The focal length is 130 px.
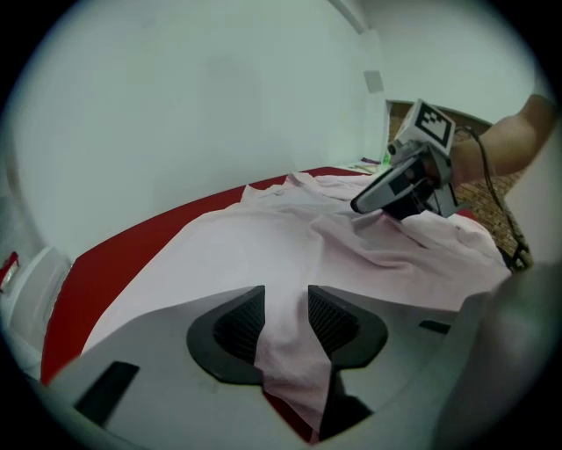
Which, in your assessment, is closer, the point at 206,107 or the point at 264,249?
the point at 264,249

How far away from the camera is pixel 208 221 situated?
212 mm

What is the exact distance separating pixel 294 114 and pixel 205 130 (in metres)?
0.38

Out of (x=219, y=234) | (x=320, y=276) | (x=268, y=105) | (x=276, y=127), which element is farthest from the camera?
(x=276, y=127)

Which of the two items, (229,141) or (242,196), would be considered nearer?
(242,196)

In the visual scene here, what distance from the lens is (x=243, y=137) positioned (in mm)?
394

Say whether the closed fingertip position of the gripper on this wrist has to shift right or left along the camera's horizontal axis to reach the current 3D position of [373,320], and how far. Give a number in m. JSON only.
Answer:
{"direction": "right", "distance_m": 0.031}

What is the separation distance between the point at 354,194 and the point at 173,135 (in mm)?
510

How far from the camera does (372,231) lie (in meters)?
0.19

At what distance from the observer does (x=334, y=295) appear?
0.249ft

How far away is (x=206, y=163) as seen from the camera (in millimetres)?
351

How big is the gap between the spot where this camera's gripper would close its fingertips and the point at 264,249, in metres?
0.07

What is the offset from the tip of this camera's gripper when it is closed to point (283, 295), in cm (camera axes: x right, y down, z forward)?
(-0.8, 1.5, 0.4)

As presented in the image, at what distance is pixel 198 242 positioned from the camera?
17.2cm

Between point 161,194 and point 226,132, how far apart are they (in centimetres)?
27.1

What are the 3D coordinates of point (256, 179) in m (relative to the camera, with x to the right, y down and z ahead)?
(-0.103, -0.165, 0.492)

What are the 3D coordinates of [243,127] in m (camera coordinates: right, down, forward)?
(-0.133, -0.319, 0.378)

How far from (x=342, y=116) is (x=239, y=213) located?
3.088 ft

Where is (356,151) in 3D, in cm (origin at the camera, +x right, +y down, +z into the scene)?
(60.7, -59.4, 95.3)

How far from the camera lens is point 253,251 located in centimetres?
16.0

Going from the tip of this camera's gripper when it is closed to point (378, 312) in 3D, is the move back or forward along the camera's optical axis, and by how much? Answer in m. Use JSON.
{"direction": "back", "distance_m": 0.062}

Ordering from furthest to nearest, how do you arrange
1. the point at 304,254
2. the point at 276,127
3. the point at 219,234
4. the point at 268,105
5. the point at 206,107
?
the point at 276,127 → the point at 268,105 → the point at 206,107 → the point at 219,234 → the point at 304,254

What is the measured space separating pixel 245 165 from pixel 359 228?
1.354 ft

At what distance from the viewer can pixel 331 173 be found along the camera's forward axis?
580 mm

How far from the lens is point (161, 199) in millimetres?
294

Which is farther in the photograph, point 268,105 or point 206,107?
point 268,105

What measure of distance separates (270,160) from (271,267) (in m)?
0.47
